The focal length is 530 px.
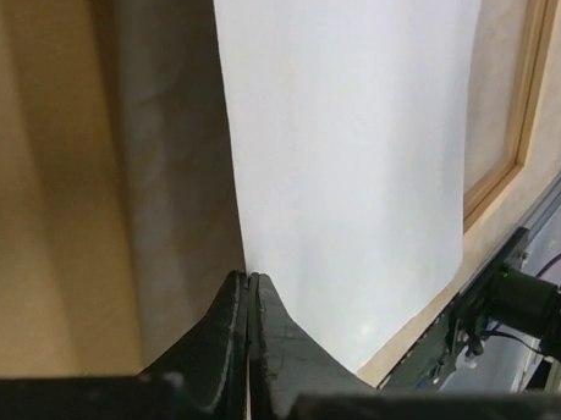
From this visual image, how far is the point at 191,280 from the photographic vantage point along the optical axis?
0.223m

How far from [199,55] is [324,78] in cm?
6.6

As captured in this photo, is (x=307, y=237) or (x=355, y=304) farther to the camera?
(x=355, y=304)

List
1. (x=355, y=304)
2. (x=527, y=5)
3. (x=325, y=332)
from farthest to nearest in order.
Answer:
(x=527, y=5) → (x=355, y=304) → (x=325, y=332)

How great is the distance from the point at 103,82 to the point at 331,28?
0.358 feet

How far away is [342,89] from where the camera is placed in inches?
9.76

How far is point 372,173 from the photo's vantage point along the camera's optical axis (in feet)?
0.971

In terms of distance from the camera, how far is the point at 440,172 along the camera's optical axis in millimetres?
385

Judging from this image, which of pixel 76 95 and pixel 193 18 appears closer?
pixel 76 95

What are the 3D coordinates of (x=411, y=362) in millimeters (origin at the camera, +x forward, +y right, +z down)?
(492, 119, 140)

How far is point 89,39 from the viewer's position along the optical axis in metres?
0.153

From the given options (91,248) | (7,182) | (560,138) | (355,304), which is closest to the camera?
(7,182)

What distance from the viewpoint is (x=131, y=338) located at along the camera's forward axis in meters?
0.205

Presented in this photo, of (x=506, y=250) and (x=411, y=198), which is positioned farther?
(x=506, y=250)

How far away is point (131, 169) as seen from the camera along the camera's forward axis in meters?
0.180

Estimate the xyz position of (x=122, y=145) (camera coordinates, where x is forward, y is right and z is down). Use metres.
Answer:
(0.174, -0.053, -0.021)

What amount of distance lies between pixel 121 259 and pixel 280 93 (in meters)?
0.089

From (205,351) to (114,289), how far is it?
116 millimetres

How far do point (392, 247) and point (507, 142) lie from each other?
0.226 meters

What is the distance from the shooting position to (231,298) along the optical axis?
0.114 meters

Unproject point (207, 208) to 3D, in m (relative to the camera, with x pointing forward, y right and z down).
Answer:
(0.216, -0.030, -0.001)

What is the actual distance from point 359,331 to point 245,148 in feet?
0.589

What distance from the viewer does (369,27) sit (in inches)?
9.95
